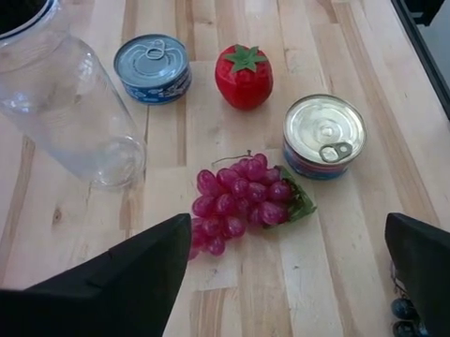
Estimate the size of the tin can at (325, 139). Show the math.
Actual size ≈ 9.0 cm
Edge pixels: (325, 95), (325, 179)
Size in the image = 179 − 95 = 84 px
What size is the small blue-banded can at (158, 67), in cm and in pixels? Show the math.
Actual size ≈ 7.8 cm
Edge pixels: (121, 80), (187, 58)
Size in the image = √((187 − 121)² + (80 − 58)²) = 70 px
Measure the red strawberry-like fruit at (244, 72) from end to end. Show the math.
Actual size ≈ 6.7 cm
Edge pixels: (244, 47), (244, 109)
Size in the image = 109 − 47 = 62 px
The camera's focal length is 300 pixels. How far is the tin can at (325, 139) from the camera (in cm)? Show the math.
Depth = focal length × actual size / size in the image = 300 × 9.0 / 84 = 32.1 cm
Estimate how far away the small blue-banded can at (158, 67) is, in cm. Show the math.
Depth = focal length × actual size / size in the image = 300 × 7.8 / 70 = 33.4 cm
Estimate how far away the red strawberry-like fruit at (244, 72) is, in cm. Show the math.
Depth = focal length × actual size / size in the image = 300 × 6.7 / 62 = 32.4 cm
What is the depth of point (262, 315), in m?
0.27
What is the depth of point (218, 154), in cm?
33.5
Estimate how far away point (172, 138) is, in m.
0.34
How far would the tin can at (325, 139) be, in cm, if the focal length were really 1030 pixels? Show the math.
Depth = focal length × actual size / size in the image = 1030 × 9.0 / 84 = 110.4 cm
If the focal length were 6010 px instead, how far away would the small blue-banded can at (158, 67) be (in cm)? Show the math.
Depth = focal length × actual size / size in the image = 6010 × 7.8 / 70 = 669.7 cm
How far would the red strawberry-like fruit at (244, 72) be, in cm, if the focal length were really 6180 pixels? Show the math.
Depth = focal length × actual size / size in the image = 6180 × 6.7 / 62 = 667.8 cm
